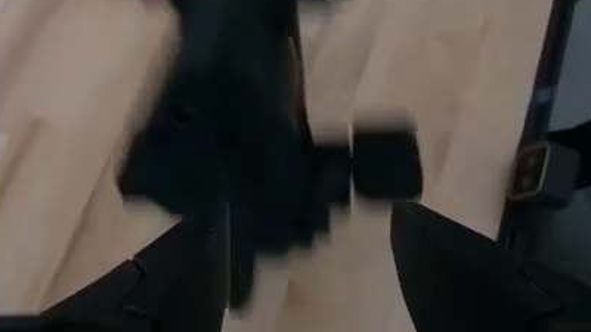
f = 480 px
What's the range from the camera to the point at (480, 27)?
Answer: 18 inches
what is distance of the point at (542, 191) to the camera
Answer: 15 inches
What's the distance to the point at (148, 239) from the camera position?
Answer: 16 inches
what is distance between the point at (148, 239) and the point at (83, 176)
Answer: 3 inches
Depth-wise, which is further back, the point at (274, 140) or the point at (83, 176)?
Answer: The point at (83, 176)
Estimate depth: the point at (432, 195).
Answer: 17 inches
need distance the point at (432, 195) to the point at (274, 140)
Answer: 11 inches
